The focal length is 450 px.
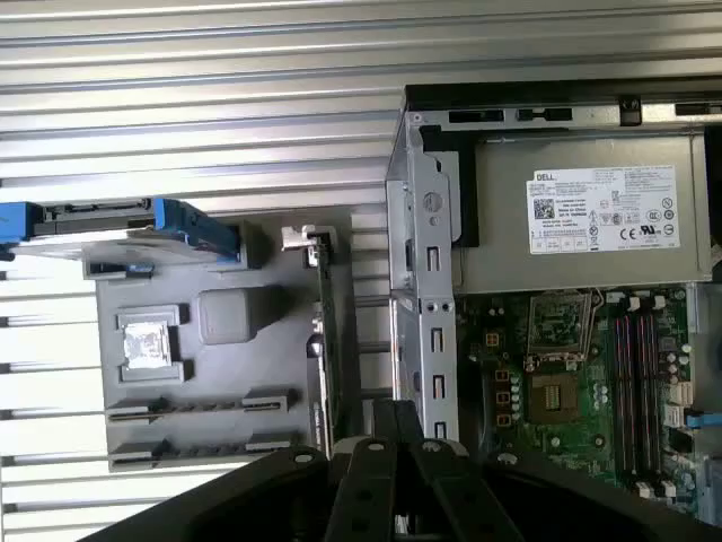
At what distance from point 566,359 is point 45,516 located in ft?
1.513

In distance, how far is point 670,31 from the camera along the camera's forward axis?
38.3 centimetres

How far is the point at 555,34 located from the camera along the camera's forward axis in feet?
1.258

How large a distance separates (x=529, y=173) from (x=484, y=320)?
0.165 m

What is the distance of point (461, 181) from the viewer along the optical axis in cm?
21.3

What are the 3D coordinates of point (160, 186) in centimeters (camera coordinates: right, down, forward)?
(-17.3, -7.7, 38.2)

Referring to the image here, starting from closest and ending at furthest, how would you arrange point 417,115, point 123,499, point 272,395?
point 417,115 < point 272,395 < point 123,499

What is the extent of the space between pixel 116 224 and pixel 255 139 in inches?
7.25

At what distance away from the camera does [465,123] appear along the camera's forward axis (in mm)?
216

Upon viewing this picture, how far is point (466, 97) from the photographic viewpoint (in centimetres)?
21.6

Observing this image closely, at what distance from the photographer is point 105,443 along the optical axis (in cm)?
37.7

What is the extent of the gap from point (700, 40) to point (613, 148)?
0.264 m

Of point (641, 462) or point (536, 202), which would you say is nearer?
point (536, 202)

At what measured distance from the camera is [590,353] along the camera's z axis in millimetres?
371

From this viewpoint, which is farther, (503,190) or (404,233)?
(404,233)

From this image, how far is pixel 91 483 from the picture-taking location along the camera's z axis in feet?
1.239

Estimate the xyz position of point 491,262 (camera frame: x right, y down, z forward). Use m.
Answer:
(0.066, -0.007, 0.226)

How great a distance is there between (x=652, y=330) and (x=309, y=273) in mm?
290

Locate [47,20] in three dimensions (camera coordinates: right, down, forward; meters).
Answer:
(-0.273, -0.221, 0.384)

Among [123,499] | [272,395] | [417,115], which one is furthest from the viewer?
[123,499]

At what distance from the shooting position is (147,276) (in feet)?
1.200

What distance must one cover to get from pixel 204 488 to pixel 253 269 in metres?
0.282

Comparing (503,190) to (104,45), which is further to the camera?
(104,45)
